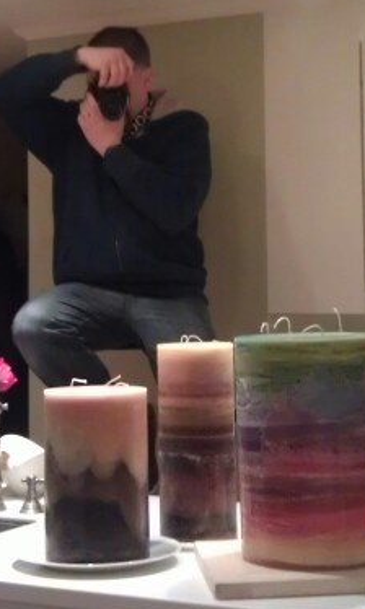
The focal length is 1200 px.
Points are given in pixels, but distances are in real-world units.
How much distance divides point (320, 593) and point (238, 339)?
1.24 ft

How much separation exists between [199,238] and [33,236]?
2.16 ft

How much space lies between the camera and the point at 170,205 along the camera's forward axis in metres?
3.24

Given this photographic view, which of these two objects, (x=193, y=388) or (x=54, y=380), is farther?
(x=54, y=380)

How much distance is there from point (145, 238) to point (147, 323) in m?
0.24

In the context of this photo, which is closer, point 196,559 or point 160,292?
point 196,559

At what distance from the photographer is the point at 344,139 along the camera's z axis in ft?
11.5

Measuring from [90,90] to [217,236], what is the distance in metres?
0.70

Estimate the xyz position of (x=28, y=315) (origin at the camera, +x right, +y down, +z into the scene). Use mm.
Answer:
(-415, 28, 3249)

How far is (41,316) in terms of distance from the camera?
3.23 m

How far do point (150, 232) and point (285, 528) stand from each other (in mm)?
1709

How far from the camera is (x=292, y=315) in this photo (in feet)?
12.2

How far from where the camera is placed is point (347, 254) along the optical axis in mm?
3522

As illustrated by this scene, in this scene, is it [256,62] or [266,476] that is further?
[256,62]

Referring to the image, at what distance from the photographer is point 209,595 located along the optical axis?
173cm

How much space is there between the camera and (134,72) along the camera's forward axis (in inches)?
132

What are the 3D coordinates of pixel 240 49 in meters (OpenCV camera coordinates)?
(0.18, -0.79, 3.68)

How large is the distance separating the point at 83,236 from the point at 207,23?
2.77 ft

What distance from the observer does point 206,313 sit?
134 inches

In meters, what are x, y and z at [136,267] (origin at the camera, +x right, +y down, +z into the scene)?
(-0.13, -0.10, 3.35)

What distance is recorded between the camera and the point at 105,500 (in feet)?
6.16
